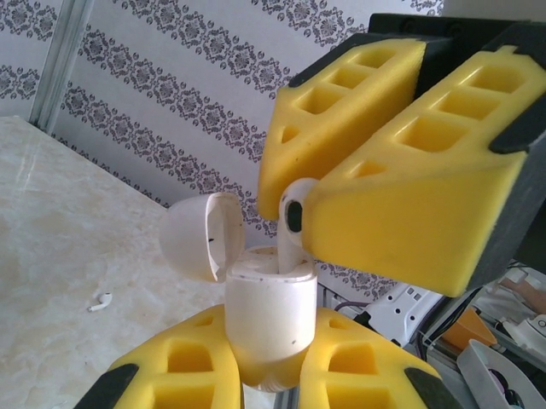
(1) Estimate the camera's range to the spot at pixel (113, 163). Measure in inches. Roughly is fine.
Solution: 31 inches.
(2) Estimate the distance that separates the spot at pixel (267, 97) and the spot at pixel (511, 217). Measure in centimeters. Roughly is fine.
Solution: 67 centimeters.
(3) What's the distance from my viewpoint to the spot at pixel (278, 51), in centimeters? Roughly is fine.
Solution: 66 centimeters.
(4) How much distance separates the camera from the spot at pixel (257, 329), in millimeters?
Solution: 67 millimeters.
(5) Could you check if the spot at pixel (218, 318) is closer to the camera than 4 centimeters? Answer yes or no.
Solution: No.
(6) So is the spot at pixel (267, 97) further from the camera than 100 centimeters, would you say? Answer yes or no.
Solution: No.
